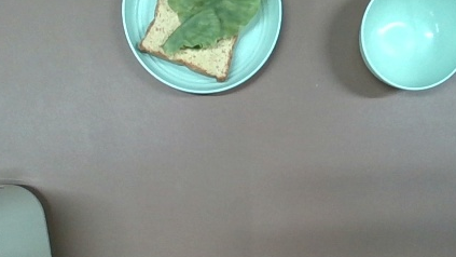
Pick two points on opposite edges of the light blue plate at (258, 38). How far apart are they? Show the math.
True size ≈ 19.7 cm
Edge pixels: (122, 10), (281, 10)
Size in the image = 281 - 122 = 159 px
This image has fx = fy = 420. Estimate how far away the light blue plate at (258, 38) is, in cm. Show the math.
Depth = focal length · true size / size in the image = 420 · 19.7 / 159 = 52.0 cm
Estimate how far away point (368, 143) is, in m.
0.561
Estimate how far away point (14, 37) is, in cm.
53.2
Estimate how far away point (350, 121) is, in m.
0.557
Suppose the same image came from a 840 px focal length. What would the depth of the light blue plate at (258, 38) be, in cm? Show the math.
Depth = focal length · true size / size in the image = 840 · 19.7 / 159 = 104.1 cm
